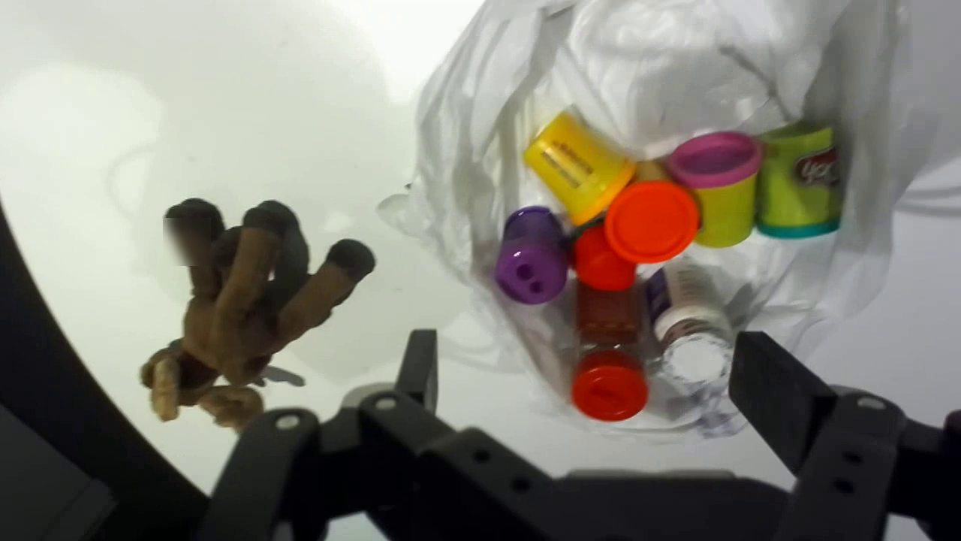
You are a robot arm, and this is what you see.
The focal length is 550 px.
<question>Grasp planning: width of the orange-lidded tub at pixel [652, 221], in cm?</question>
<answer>Maybe 5.3 centimetres.</answer>
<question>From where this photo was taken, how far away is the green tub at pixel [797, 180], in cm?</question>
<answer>It's about 30.6 centimetres away.</answer>
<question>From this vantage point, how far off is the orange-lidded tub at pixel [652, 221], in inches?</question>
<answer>Maybe 12.6 inches.</answer>
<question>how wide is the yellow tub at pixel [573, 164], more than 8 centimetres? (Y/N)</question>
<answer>N</answer>
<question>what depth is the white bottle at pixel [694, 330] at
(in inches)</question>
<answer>12.6 inches.</answer>
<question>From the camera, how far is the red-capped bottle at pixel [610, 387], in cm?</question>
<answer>31.5 centimetres from the camera.</answer>
